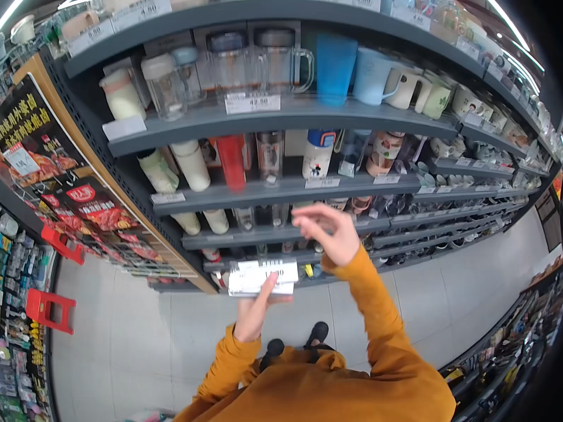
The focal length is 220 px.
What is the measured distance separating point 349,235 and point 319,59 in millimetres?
322

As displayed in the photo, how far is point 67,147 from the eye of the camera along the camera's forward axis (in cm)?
24.3

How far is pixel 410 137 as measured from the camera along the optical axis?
22.41 inches

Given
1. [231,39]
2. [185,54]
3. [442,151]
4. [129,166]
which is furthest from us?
[442,151]

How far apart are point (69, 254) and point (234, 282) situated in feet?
7.425

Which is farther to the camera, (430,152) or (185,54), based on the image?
(430,152)

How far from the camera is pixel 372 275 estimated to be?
0.317 m

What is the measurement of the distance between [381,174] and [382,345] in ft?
1.563

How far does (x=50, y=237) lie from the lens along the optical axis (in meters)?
1.062

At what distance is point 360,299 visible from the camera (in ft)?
1.192

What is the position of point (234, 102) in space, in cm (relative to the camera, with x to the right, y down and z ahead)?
(-7.8, -19.4, 34.6)

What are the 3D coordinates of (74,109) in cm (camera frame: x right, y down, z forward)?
(-37.2, -19.9, 22.5)

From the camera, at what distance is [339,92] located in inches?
14.85

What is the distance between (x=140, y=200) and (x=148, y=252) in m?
0.211

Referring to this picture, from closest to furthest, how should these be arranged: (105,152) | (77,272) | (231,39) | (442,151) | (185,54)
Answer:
(231,39) < (185,54) < (105,152) < (442,151) < (77,272)

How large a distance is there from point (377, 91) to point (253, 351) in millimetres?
590

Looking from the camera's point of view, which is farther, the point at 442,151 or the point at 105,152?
the point at 442,151

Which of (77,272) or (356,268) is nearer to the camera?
(356,268)

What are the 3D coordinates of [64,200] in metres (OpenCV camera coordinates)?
(-0.546, -0.031, 0.337)

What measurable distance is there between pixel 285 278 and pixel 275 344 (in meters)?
1.233

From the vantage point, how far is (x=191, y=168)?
518 millimetres

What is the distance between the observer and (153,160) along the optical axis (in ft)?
1.511

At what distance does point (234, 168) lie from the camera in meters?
0.539
